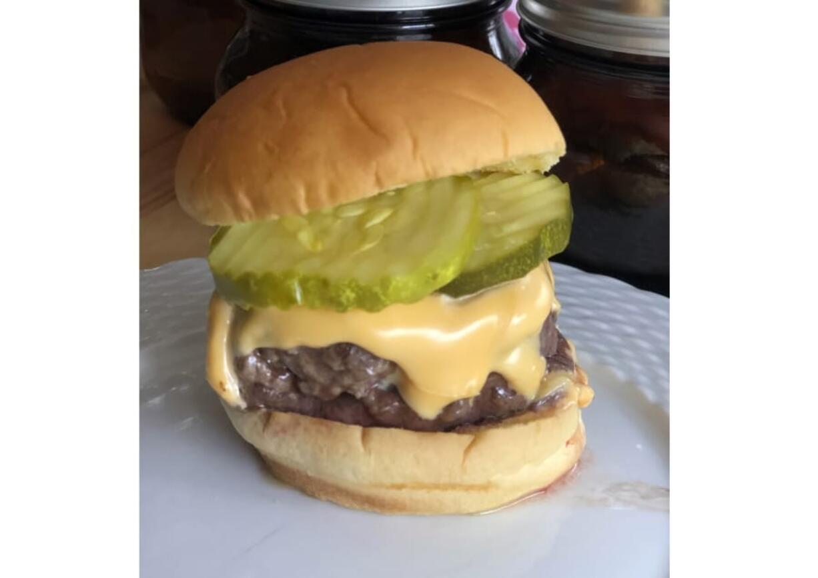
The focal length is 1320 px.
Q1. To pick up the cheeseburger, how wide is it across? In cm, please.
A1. 8.5

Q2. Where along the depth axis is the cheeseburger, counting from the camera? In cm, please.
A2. 28.5

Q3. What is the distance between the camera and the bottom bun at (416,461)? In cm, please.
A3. 30.4

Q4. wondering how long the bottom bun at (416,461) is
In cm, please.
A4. 7.8

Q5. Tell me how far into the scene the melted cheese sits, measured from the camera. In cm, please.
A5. 29.8

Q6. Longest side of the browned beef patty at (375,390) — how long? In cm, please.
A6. 7.5

